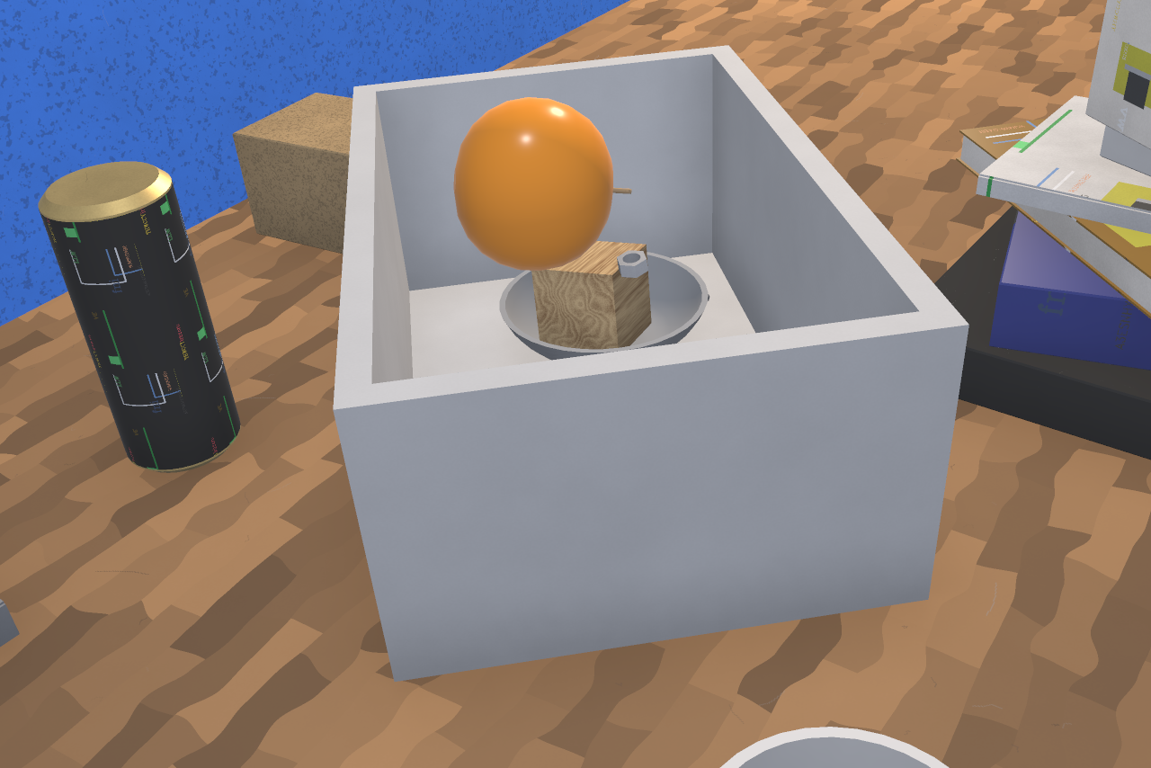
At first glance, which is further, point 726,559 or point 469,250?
point 469,250

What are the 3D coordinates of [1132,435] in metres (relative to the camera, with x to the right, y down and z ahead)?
(0.237, 0.022, 0.482)

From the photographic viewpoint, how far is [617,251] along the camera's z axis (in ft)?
1.824

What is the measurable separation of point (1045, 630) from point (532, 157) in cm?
27.7

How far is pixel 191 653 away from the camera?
42.6 centimetres

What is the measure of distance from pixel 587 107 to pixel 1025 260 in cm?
23.5

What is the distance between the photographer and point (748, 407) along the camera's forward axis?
363 millimetres

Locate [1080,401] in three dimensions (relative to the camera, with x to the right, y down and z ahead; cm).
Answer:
(21.8, 0.8, 49.0)

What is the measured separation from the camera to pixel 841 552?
405 mm

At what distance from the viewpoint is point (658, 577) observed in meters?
0.398

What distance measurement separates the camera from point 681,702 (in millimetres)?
392

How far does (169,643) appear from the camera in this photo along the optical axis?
43.1 centimetres

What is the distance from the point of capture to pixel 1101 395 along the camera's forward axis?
18.99 inches

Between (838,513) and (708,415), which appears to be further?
(838,513)

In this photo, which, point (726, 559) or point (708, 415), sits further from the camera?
point (726, 559)

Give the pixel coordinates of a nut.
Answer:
(632, 263)

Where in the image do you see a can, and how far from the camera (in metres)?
(142, 312), 0.472 metres

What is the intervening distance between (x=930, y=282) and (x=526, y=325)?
0.811ft

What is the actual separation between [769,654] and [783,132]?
0.750 ft
